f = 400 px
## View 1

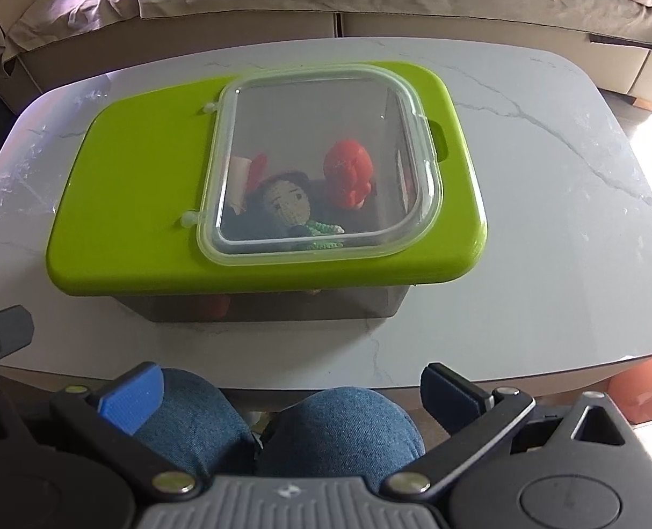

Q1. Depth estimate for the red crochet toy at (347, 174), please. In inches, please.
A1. 12.2 inches.

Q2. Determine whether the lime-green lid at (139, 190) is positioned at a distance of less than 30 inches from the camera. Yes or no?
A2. Yes.

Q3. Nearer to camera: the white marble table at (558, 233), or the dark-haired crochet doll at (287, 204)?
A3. The dark-haired crochet doll.

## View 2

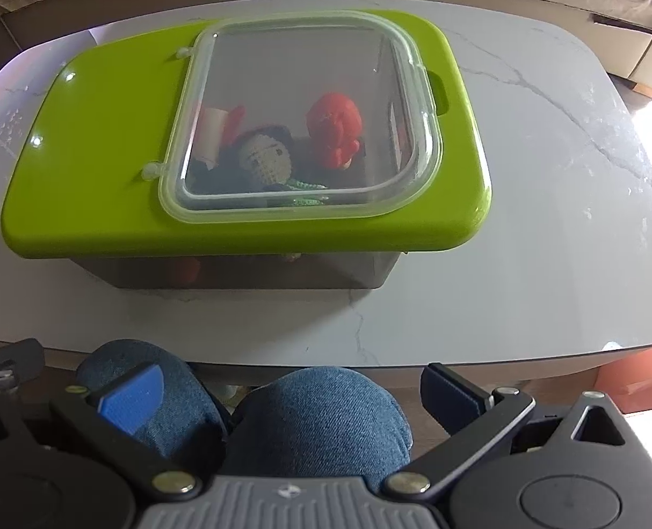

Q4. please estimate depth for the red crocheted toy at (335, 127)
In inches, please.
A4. 10.3 inches.

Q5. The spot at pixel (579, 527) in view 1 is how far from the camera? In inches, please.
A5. 1.6 inches.

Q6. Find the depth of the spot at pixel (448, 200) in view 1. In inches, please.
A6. 11.4 inches.

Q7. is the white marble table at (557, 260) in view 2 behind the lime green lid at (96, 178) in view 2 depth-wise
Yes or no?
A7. Yes.

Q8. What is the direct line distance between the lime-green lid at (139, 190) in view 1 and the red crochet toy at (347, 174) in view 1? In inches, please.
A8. 7.1 inches.

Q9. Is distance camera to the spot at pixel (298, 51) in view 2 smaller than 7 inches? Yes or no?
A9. No.

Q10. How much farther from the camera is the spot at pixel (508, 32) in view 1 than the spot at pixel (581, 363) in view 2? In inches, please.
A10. 22.7 inches.

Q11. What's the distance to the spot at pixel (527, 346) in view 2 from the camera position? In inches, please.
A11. 14.3 inches.

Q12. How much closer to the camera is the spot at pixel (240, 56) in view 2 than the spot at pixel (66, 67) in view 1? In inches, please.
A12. 28.2 inches.

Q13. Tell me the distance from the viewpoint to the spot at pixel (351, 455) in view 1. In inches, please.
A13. 9.6 inches.

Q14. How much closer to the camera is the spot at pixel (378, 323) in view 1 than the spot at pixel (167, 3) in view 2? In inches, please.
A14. 18.5 inches.

